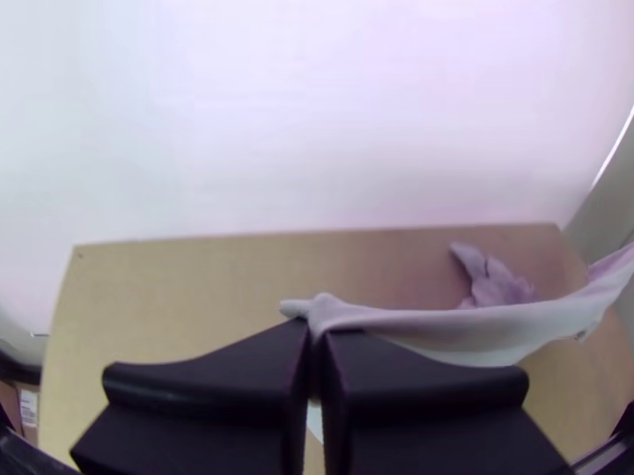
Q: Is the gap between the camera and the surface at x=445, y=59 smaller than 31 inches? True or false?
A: true
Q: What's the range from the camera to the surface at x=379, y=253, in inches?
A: 20.7
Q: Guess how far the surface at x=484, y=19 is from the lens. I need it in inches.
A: 12.5
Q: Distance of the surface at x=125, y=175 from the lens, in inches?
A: 14.8
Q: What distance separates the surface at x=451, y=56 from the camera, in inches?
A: 14.2
